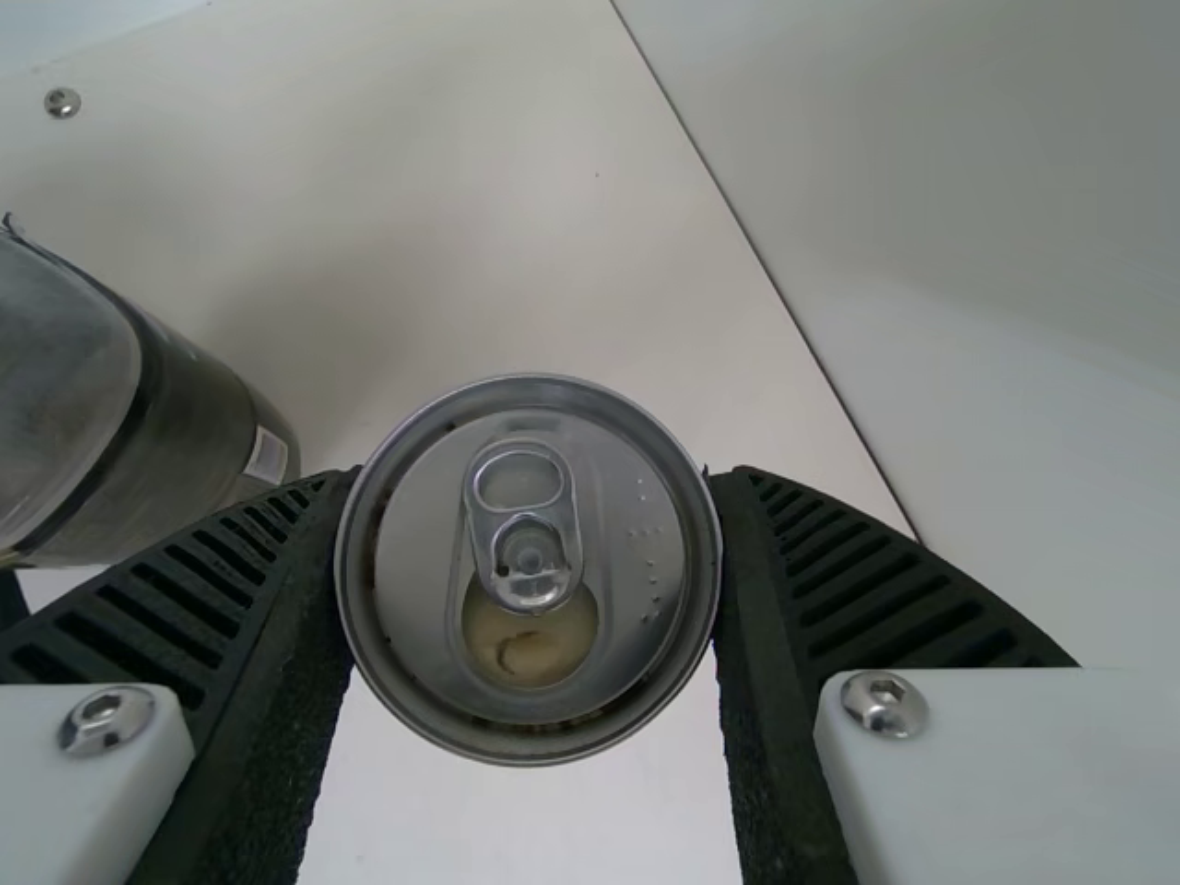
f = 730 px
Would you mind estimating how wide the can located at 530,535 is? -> About 5.1cm
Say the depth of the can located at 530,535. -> About 9.6cm
